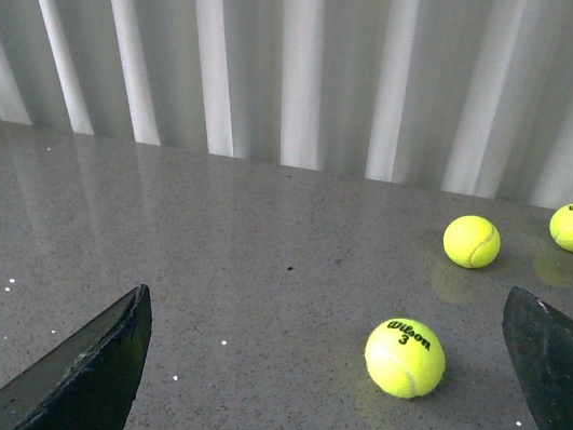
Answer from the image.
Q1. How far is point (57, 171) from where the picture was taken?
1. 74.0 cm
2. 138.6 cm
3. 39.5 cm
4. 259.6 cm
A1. 1

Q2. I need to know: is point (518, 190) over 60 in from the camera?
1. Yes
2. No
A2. 2

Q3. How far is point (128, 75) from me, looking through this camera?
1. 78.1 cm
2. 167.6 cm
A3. 1

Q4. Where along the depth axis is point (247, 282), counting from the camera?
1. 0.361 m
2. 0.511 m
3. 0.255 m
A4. 2

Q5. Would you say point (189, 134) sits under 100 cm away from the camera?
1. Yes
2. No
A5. 1

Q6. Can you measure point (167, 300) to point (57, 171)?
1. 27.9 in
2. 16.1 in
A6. 2

